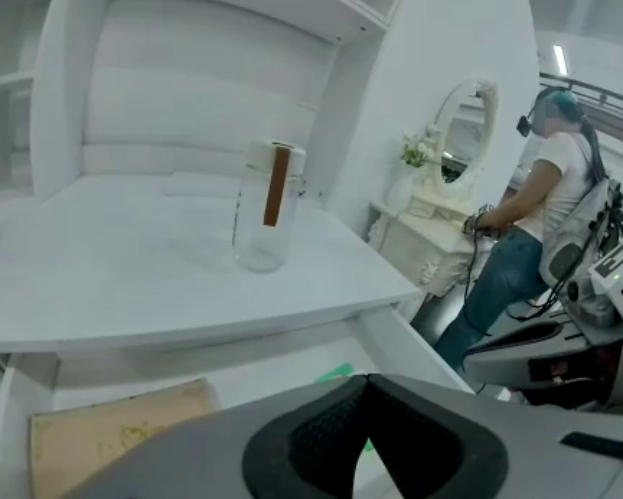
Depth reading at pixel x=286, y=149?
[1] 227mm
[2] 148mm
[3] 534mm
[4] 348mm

[1]

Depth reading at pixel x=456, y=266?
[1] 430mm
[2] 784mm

[2]

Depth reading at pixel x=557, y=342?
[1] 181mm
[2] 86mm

[2]

